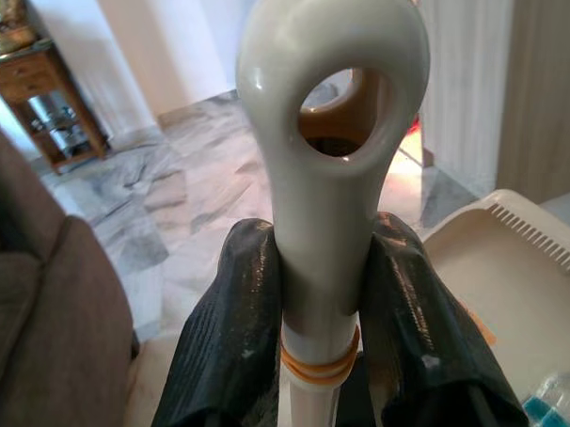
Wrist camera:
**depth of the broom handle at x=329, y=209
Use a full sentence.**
The broom handle at x=329, y=209 lies at roughly 6.9 cm from the camera.

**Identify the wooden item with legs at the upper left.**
It looks like a small wooden table or stand.

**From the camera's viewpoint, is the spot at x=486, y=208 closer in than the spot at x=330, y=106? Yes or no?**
No

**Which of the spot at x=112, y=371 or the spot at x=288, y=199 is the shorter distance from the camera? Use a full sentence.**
Comparing how far the spot at x=112, y=371 and the spot at x=288, y=199 are from the camera, the nearer is the spot at x=288, y=199.

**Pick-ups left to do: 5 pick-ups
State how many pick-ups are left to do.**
There are 5 pick-ups left to do.

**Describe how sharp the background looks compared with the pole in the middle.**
The background looks softer and blurrier than the pole.

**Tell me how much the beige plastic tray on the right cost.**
I can't tell what the tray cost from a photo.

